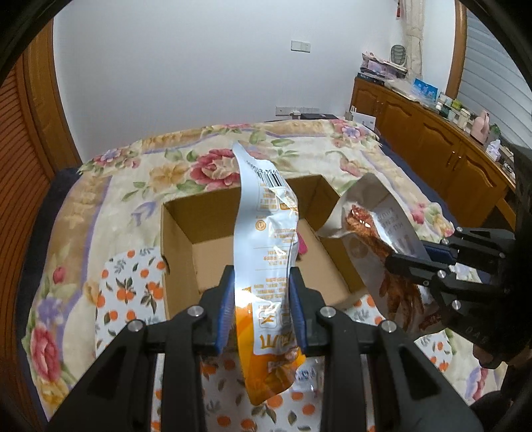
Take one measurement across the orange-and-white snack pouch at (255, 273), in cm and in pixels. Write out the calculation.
True size: about 3.1 cm
Edge pixels: (234, 274), (288, 272)
Size in the image = sqrt((288 - 234)^2 + (274 - 272)^2) = 54 px
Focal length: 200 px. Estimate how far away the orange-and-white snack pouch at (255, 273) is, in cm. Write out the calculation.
Distance = focal length * true size / size in the image = 200 * 3.1 / 54 = 11.5 cm
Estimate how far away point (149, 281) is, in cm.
34.8
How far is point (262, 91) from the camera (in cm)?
141.4
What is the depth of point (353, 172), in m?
0.686
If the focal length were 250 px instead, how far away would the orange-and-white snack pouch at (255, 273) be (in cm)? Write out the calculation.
Distance = focal length * true size / size in the image = 250 * 3.1 / 54 = 14.4 cm
